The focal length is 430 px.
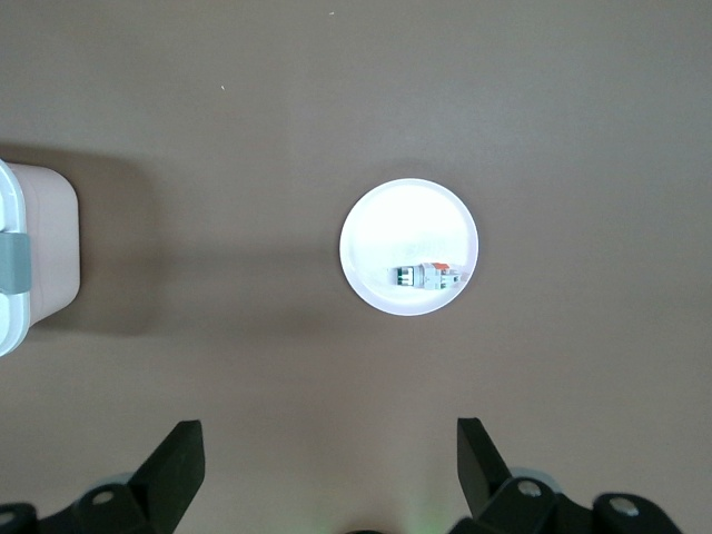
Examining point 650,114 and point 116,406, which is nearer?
point 650,114

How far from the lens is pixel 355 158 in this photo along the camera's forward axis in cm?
57.0

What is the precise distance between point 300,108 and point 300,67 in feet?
0.166

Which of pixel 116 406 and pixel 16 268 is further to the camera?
pixel 116 406

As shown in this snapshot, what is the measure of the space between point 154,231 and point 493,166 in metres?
0.470

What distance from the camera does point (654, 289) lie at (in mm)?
596

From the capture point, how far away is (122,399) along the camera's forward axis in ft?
2.110

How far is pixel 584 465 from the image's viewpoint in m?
0.650

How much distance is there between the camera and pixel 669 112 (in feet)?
1.807

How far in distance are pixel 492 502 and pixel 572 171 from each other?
0.561m

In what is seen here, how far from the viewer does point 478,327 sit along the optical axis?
611 millimetres

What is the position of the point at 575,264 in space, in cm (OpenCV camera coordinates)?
(30.0, -0.6, 59.1)

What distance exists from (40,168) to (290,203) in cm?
31.8

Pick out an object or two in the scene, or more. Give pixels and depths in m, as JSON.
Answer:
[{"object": "pink plate", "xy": [408, 223], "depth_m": 0.580}, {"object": "green button", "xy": [425, 276], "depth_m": 0.561}, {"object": "white lidded box", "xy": [33, 256], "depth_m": 0.476}]

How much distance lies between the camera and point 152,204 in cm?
58.7

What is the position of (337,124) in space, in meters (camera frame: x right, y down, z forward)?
(-0.027, -0.190, 0.563)

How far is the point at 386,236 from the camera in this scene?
22.99 inches

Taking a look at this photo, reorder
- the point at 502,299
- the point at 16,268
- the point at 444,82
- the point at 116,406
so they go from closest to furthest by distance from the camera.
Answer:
the point at 16,268 < the point at 444,82 < the point at 502,299 < the point at 116,406
